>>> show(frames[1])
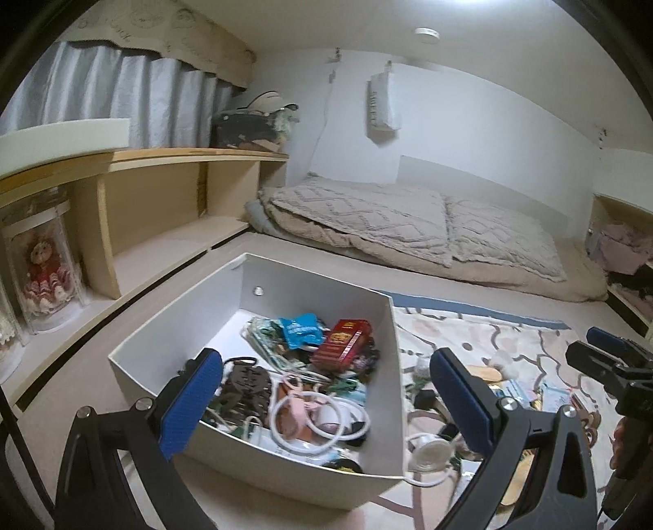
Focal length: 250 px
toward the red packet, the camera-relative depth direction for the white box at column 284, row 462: farther
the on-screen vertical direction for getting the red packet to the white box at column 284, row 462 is down
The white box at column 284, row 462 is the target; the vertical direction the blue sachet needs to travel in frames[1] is down.
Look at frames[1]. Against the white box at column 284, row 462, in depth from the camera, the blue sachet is farther.
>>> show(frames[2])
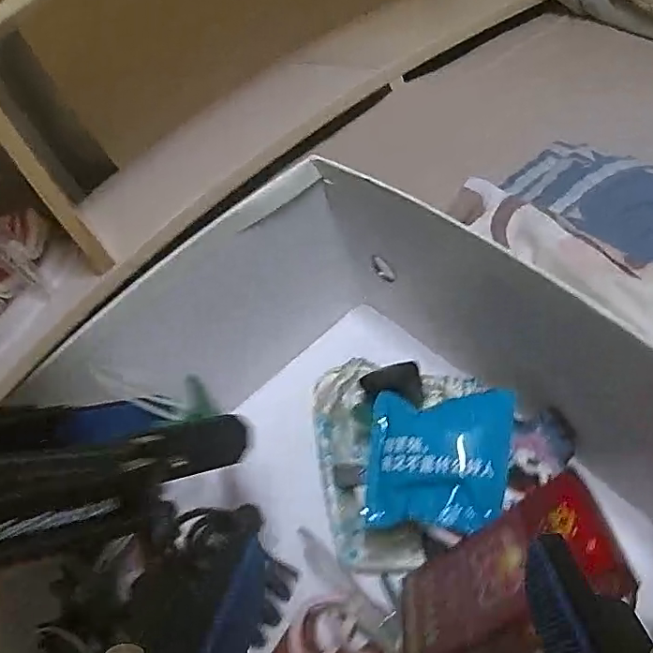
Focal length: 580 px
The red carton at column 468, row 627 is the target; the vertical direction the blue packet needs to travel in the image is down.
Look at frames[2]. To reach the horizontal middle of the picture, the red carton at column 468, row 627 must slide left.
